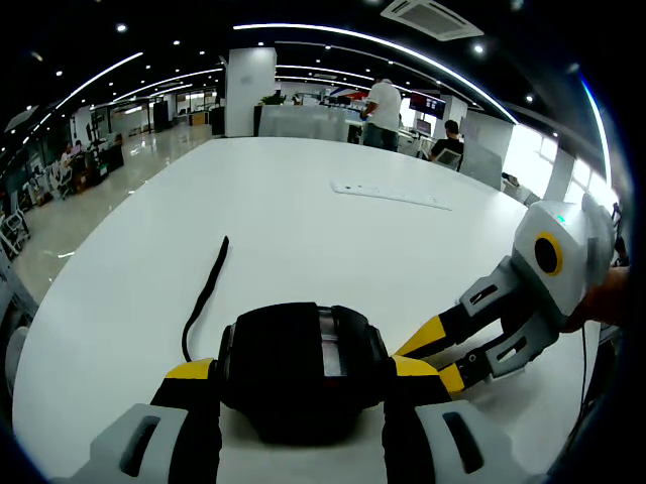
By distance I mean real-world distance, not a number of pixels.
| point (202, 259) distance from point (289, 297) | 11.0 centimetres |
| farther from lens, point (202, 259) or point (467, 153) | Point (467, 153) |
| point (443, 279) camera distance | 23.8 centimetres |
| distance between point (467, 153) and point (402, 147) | 273.2 centimetres |
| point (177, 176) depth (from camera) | 40.6 centimetres |
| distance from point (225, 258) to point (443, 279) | 26.7 centimetres |
